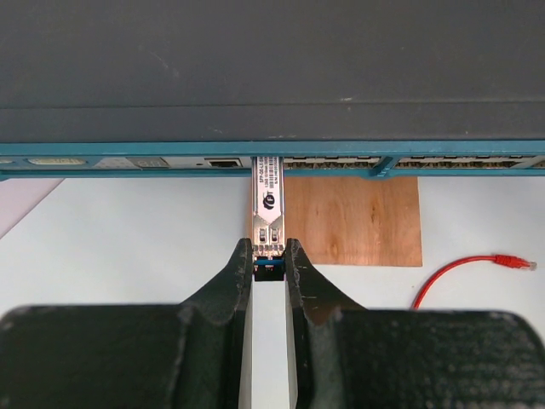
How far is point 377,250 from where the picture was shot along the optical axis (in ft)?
1.37

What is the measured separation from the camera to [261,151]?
0.443 ft

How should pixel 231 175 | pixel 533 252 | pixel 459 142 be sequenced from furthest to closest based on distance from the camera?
pixel 533 252 > pixel 231 175 > pixel 459 142

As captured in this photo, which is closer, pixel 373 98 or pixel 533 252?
pixel 373 98

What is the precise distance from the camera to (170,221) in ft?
1.49

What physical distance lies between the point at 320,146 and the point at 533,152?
0.282 ft

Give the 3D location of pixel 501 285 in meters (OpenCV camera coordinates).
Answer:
(0.282, 0.097, 0.410)

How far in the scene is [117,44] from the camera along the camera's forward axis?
5.72 inches

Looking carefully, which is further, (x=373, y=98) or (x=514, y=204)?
(x=514, y=204)

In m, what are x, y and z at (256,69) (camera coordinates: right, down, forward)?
(-0.008, -0.058, 0.140)

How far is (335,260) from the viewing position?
421mm

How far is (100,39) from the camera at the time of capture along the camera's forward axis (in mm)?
146

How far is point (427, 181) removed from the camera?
0.44m

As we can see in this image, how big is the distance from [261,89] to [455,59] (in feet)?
0.27

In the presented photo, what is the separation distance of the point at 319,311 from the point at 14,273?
0.53 meters

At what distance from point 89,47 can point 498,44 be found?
17.5cm

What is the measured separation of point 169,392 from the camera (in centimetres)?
3.7
